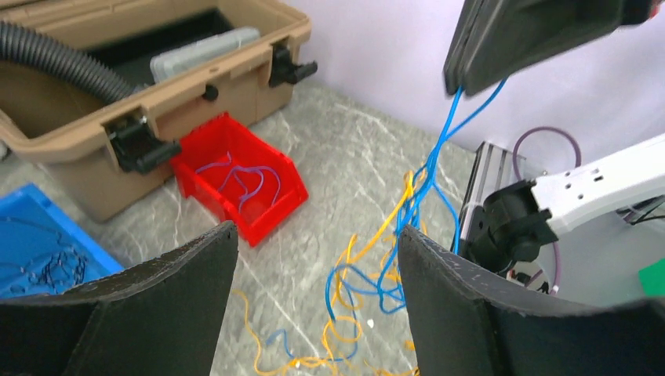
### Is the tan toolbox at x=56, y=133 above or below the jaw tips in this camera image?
above

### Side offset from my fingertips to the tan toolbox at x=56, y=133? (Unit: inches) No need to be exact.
10 left

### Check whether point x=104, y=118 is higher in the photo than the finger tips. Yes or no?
yes

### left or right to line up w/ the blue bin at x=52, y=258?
left

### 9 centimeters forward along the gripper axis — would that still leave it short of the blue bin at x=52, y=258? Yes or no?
yes

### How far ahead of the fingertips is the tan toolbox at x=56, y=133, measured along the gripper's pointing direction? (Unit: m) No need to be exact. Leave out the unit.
0.17

